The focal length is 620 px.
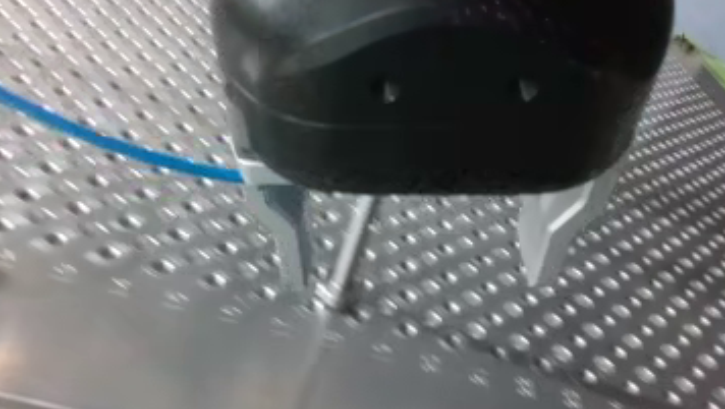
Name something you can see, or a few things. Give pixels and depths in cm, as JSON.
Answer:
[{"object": "thin post", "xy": [353, 241], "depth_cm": 23.9}]

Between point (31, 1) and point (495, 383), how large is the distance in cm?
34.5

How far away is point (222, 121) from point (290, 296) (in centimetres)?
12.9

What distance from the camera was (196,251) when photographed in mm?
256

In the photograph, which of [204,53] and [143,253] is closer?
[143,253]

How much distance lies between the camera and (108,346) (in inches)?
8.22

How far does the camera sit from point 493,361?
0.25 m

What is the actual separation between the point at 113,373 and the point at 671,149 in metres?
0.45

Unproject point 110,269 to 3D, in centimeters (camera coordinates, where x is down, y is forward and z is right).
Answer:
(2.5, 23.6, -9.5)

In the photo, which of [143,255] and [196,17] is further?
[196,17]

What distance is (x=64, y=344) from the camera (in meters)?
0.20

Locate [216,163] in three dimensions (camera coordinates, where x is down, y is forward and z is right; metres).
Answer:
(-0.020, 0.307, -0.072)

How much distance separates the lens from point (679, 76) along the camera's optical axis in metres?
0.67

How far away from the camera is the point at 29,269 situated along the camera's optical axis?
22.5cm

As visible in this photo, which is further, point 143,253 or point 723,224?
point 723,224

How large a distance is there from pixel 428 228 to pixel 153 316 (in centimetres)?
14.5

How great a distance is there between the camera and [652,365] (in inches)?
11.03

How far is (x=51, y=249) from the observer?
9.27 inches
